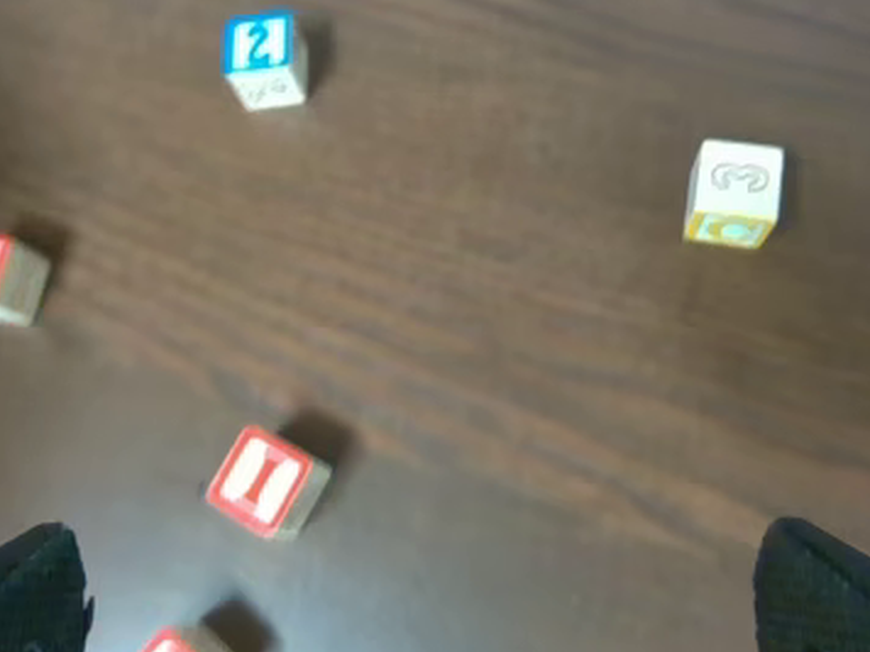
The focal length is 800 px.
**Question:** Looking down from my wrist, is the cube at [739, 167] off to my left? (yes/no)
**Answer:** No

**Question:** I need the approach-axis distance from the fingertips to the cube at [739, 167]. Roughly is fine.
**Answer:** 22 cm

